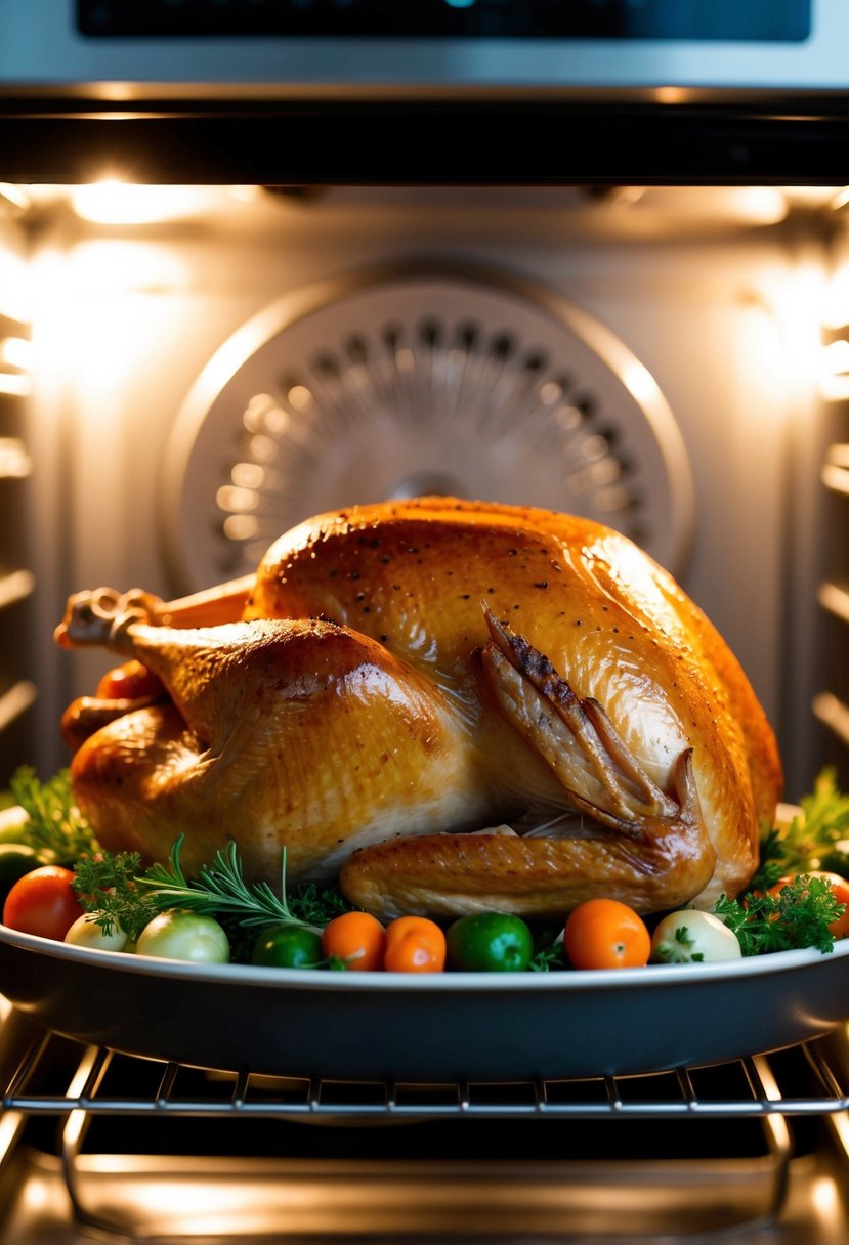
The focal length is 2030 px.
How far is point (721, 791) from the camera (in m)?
0.99
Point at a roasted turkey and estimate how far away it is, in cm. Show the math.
Pixel: (436, 718)
Edge pixels: (77, 702), (774, 742)
Size in pixels = sqrt((774 - 77)^2 + (742 - 702)^2) = 698 px
Real size: about 34.5 cm
Distance = focal length * real size / size in pixels = 2030 * 34.5 / 698 = 100.3 cm
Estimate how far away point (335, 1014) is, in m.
0.89
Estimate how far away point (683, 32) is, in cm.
86.1
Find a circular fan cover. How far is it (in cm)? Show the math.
Pixel: (417, 417)
Edge pixels: (174, 436), (664, 402)
Size in pixels = sqrt((664 - 174)^2 + (436 - 402)^2) = 491 px
Real size: about 29.7 cm
Distance = focal length * real size / size in pixels = 2030 * 29.7 / 491 = 122.8 cm
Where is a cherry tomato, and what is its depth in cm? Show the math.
Pixel: (606, 937)
Edge pixels: (565, 929), (650, 944)
Size in pixels = sqrt((650 - 565)^2 + (944 - 929)^2) = 86 px
Real size: about 3.9 cm
Distance = focal length * real size / size in pixels = 2030 * 3.9 / 86 = 92.1 cm
